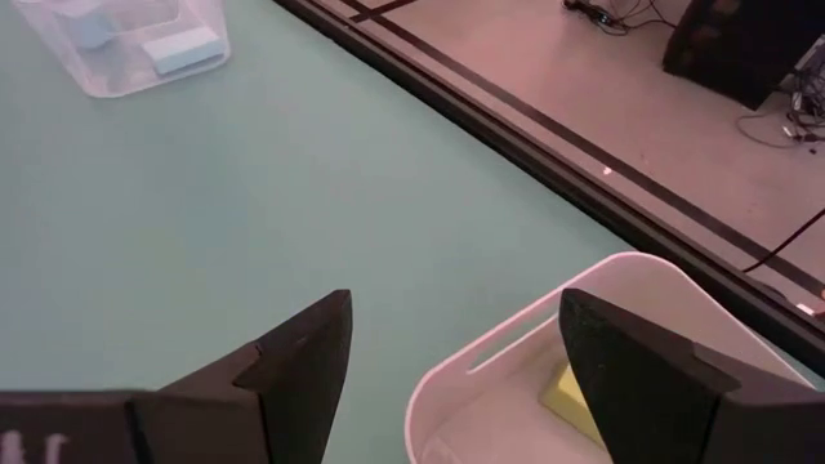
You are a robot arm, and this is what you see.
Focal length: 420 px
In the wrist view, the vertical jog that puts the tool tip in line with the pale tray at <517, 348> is 61 millimeters down.
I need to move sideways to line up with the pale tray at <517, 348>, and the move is 37 millimeters to the right.
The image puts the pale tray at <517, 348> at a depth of 192 millimeters.
